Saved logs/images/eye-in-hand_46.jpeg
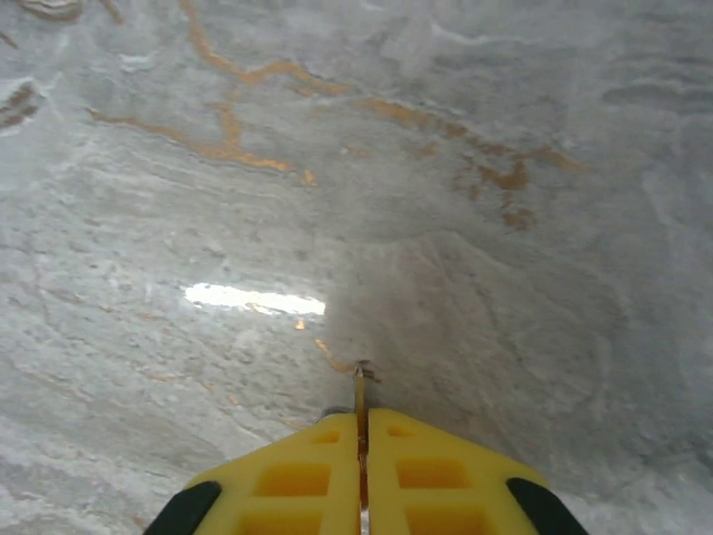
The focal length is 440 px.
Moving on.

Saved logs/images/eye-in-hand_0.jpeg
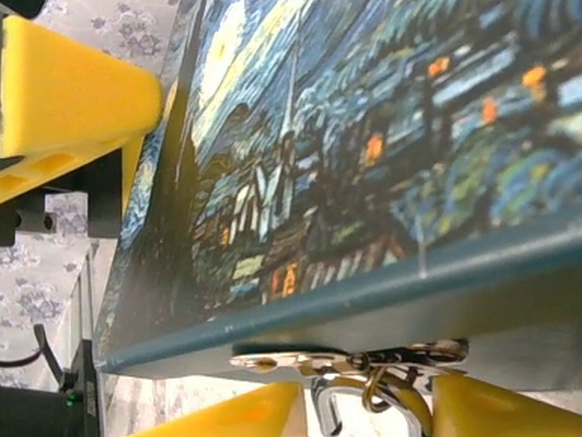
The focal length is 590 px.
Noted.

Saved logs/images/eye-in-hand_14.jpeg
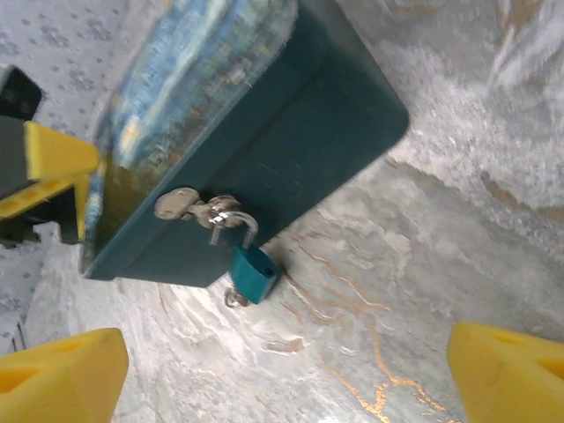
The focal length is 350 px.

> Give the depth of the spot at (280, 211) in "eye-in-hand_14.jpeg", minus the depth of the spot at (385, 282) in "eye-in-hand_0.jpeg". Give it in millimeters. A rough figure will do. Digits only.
121
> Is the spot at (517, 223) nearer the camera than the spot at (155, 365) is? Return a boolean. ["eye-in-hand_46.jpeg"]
true
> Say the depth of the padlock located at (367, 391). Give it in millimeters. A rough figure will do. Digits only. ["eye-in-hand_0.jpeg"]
87
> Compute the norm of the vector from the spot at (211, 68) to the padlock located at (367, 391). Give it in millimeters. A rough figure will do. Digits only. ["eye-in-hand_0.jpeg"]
73
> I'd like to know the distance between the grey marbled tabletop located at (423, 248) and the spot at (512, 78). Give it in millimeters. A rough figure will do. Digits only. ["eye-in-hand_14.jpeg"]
68
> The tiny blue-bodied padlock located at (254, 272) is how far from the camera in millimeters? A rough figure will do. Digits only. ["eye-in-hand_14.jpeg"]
166
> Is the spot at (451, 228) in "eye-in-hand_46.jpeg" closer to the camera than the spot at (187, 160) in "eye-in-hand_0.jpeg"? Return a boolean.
true
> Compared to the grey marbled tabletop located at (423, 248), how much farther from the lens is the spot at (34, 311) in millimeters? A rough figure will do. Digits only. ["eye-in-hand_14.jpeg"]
452
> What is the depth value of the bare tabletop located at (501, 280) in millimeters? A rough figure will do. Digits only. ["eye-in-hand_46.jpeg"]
78
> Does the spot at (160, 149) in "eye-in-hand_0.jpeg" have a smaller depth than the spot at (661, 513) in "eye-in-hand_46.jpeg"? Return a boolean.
false
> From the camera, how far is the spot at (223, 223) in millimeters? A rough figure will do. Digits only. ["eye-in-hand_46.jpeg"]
87
